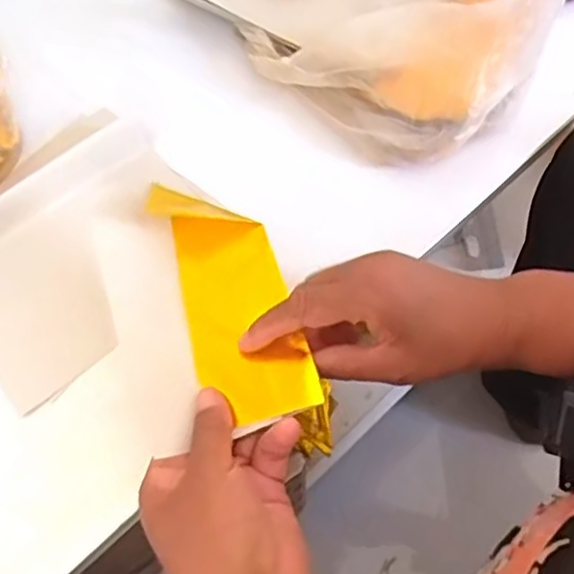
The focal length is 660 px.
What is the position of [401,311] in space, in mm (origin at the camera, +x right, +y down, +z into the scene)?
(61, 13, 349)

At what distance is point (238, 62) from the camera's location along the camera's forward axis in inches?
21.59

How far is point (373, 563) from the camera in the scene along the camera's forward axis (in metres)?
1.162

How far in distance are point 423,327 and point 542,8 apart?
0.267 m

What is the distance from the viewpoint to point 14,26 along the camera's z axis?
575mm

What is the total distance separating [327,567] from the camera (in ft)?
3.811

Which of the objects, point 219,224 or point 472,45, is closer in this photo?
point 219,224

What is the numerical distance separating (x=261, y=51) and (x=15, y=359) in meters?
0.295

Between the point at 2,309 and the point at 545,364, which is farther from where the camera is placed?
the point at 2,309

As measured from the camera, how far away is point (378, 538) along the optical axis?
115.8cm

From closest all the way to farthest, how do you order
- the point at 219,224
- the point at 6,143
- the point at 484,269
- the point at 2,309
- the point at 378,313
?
the point at 378,313
the point at 219,224
the point at 2,309
the point at 6,143
the point at 484,269

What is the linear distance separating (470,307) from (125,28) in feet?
1.332

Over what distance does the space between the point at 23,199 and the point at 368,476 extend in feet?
2.739

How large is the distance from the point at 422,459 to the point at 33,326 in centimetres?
82.3

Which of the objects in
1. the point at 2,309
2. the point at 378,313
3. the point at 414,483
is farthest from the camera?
the point at 414,483

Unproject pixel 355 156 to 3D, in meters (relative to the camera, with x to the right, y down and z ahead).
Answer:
(0.052, -0.099, 0.496)

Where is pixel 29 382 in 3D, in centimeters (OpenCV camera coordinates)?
(-16.6, 6.2, 43.9)

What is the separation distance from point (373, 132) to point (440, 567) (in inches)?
36.21

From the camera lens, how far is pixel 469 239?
792mm

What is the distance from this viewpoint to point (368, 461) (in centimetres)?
112.6

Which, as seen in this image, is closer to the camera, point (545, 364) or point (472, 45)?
point (545, 364)

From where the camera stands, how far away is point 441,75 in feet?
1.508

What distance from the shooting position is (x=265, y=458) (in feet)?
1.153
